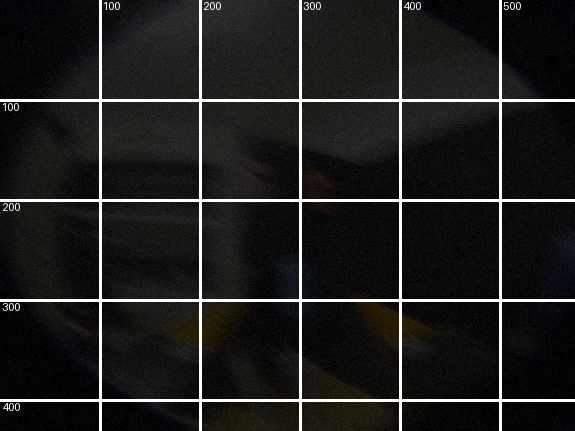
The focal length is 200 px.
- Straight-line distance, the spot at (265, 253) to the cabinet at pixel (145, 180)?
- About 56.0 centimeters.
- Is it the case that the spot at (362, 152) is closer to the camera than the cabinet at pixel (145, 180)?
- No
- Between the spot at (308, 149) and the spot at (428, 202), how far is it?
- I'd say 72.9 centimeters.
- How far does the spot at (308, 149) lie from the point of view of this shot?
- It's 105.5 centimeters away.
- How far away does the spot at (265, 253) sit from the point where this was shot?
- I'd say 76.2 centimeters.
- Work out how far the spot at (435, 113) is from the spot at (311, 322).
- The distance is about 147.9 centimeters.
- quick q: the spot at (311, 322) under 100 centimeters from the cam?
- Yes
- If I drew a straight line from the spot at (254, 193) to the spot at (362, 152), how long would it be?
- It's about 85.6 centimeters.
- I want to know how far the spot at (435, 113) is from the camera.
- Close to 72.4 centimeters.
